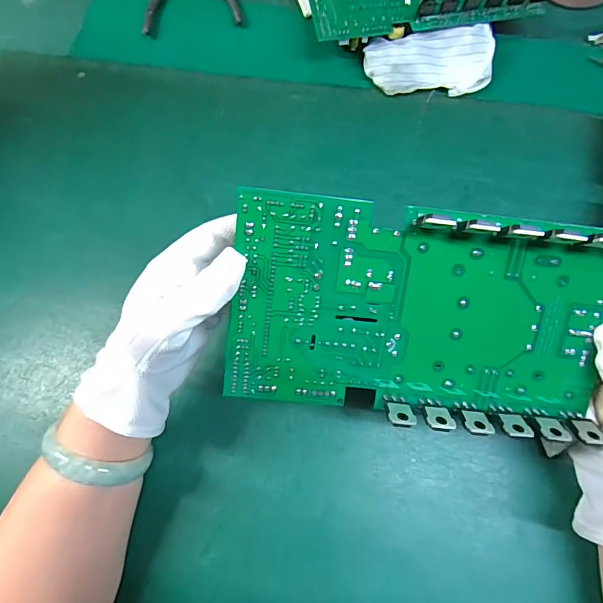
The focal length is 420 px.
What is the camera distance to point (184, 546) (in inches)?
12.40

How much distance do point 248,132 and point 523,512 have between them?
1.344ft

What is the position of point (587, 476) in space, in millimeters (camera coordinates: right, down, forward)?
(190, 116, 280)

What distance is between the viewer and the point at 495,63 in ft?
1.44

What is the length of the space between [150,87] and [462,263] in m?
0.38

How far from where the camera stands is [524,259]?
246 mm

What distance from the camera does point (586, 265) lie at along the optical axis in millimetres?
247

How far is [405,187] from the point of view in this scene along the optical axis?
39.0cm

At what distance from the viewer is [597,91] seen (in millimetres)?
428

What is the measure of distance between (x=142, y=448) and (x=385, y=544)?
190 mm

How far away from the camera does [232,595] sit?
30.3cm

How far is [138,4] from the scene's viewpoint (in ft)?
1.59

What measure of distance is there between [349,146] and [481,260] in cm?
20.9

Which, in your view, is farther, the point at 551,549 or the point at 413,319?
the point at 551,549

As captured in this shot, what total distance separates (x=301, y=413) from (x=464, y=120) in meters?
0.33

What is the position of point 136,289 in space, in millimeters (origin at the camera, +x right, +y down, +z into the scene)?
(-98, -7, 252)

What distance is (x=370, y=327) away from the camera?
0.835ft

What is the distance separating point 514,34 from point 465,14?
7.0 cm

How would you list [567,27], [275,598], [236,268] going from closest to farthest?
1. [236,268]
2. [275,598]
3. [567,27]

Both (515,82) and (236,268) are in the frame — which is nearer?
(236,268)

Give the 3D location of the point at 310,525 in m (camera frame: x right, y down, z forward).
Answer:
(0.007, 0.169, 0.319)

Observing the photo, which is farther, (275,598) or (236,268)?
(275,598)

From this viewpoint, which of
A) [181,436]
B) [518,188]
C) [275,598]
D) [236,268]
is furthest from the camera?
[518,188]
